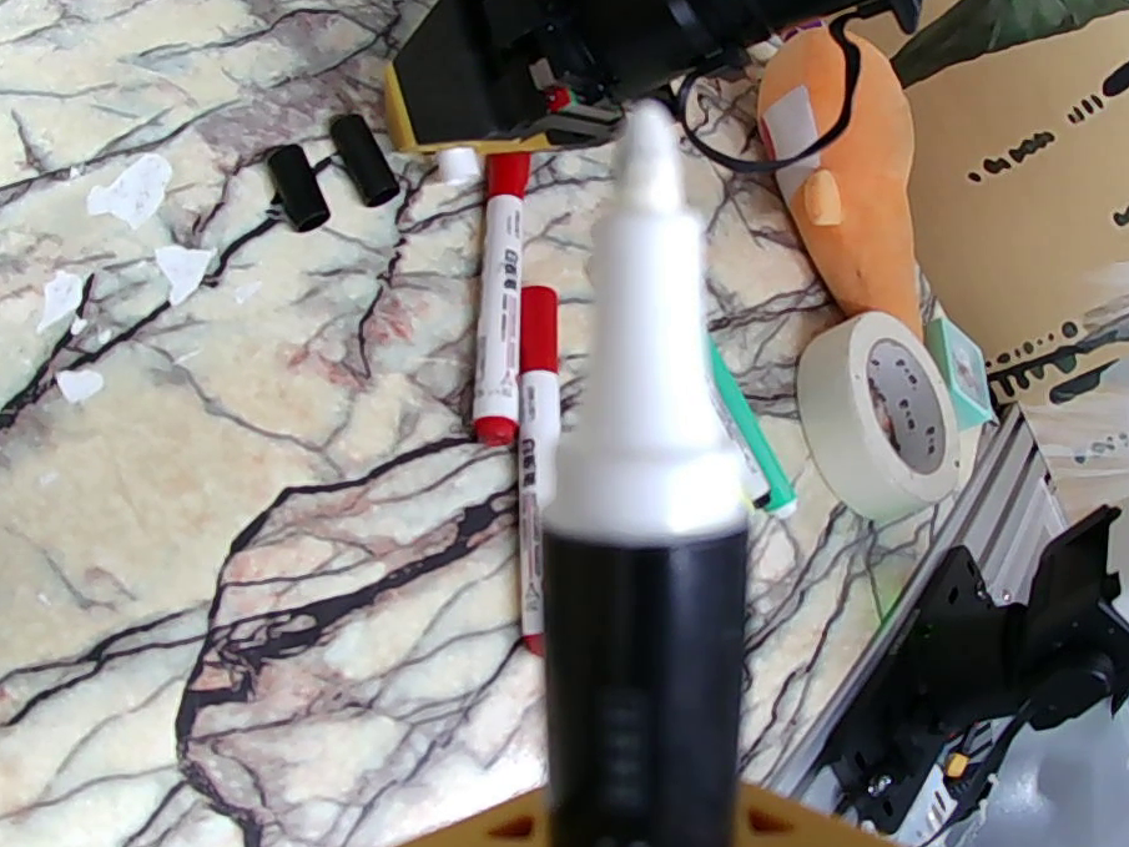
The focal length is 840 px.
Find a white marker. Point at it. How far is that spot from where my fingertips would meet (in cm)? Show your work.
Where the fingertips would meet: pixel (596, 784), depth ≈ 9.2 cm
White marker: pixel (542, 387), depth ≈ 31.4 cm
Ahead = object depth - fingertip depth = 31.4 - 9.2 = 22.2 cm
Right of the fingertips ≈ -3.2 cm
Down from the fingertips ≈ -5.1 cm
Distance = √(ahead² + right² + down²) = √(22.2² + (-3.2)² + (-5.1)²) = 23.0 cm
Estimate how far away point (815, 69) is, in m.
0.455
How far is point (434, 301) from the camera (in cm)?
31.2
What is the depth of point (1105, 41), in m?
0.510
